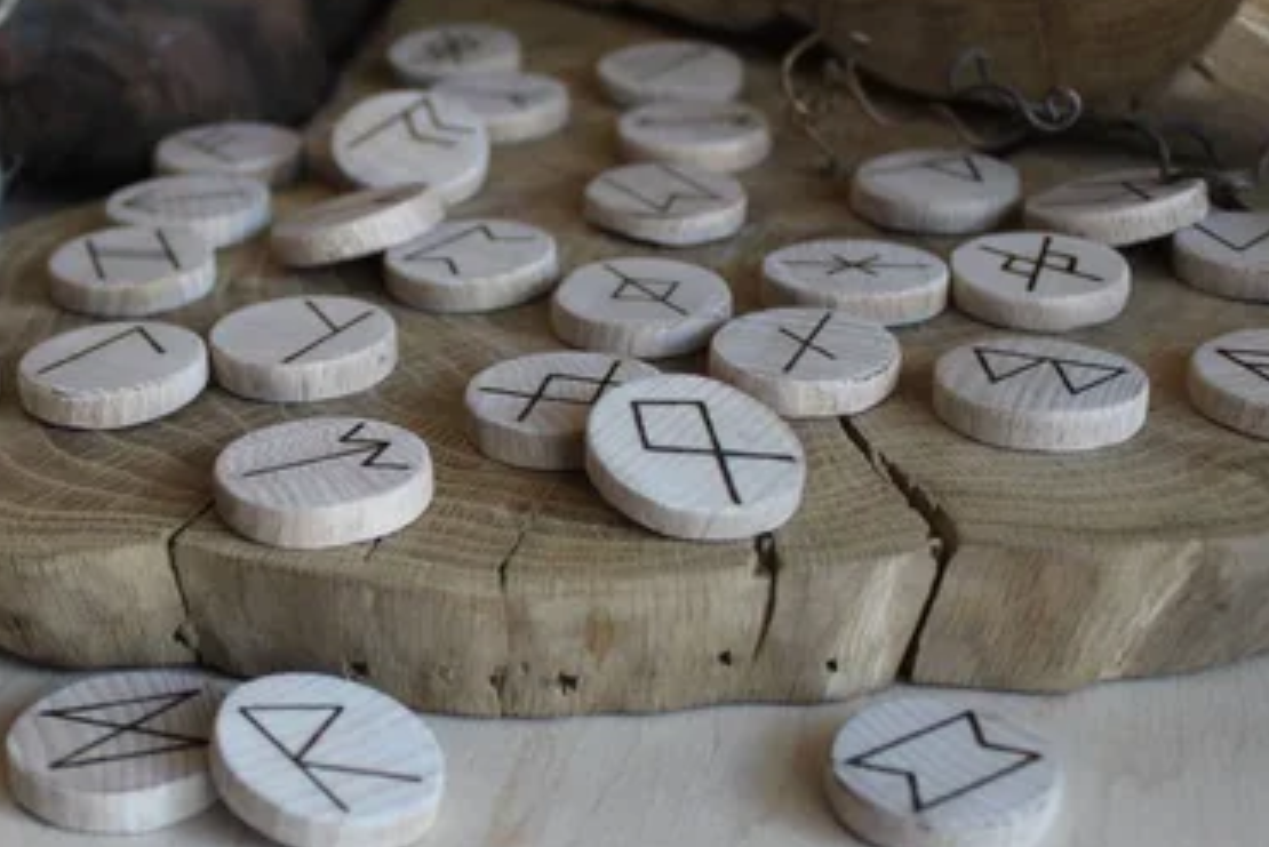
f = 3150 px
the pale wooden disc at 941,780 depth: 43.4 centimetres
